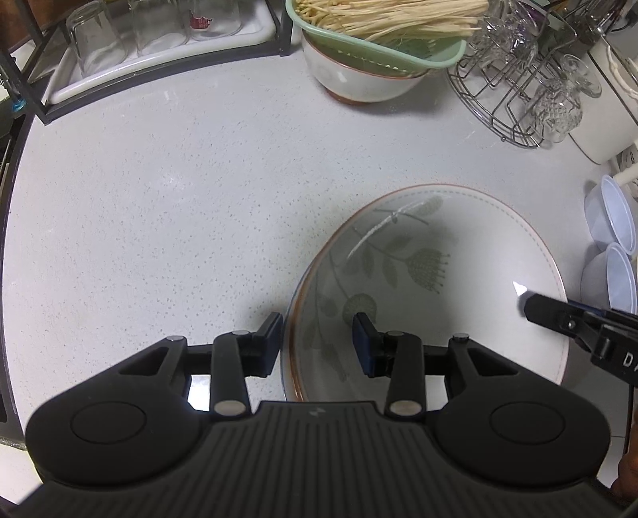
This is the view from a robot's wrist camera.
Is point (453, 104) nearer to the point the photo was taken from than point (540, 264)? True or false?

False.

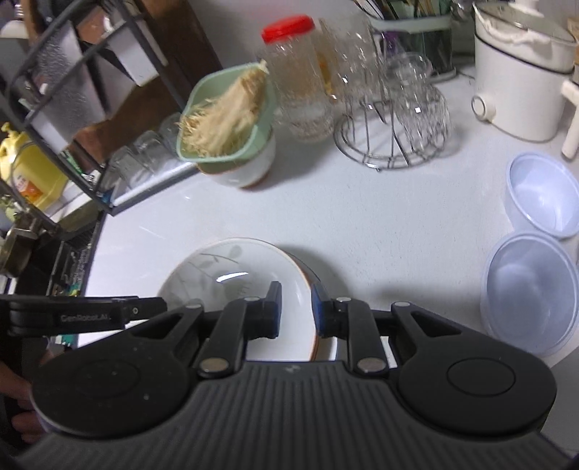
Is point (148, 179) nearer to the point the photo was taken from than point (397, 15)? True or false?

False.

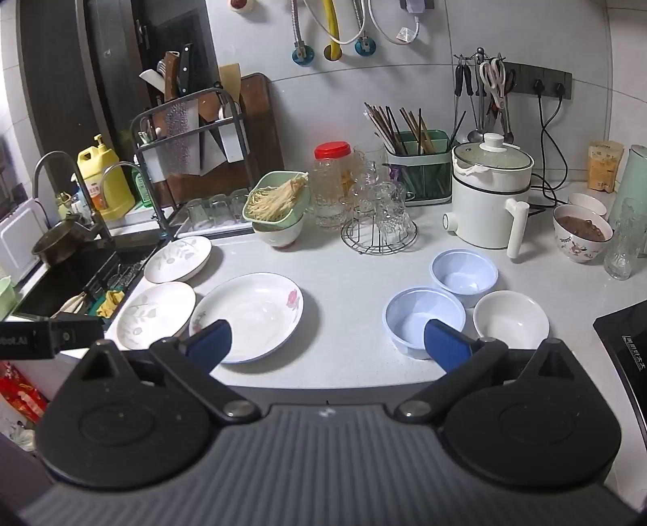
Is point (426, 319) nearer to the point the photo was taken from than point (232, 293)? True or false?

True.

